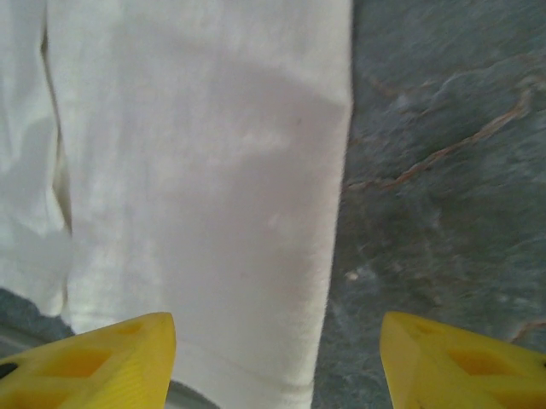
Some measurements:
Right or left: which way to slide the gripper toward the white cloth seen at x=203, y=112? left
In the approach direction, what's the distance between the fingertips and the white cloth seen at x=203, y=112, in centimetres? 7.1 centimetres
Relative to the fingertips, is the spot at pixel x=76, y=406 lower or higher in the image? lower
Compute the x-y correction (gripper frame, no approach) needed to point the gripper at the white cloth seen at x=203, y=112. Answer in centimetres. left by 3.0 centimetres and up by 4.5 centimetres
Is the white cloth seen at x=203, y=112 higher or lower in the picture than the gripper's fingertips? higher
